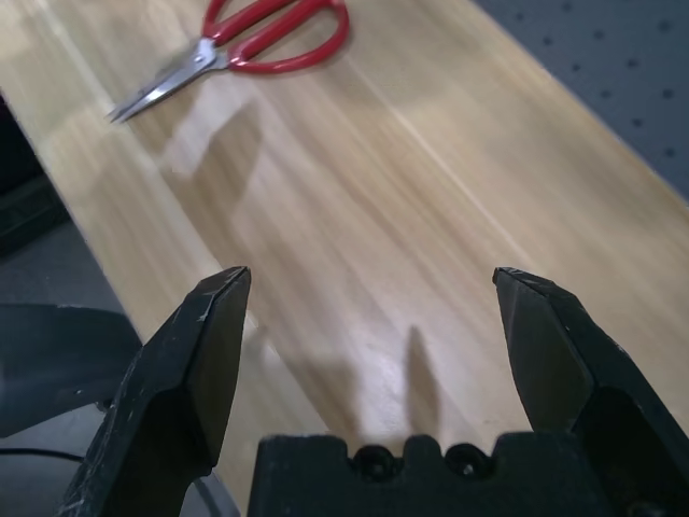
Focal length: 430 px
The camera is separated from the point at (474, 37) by 279 millimeters.
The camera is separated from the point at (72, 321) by 339 millimeters.
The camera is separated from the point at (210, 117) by 262 millimeters.
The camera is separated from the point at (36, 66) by 272 millimeters.
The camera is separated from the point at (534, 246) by 231 millimeters.
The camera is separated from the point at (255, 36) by 276 millimeters.
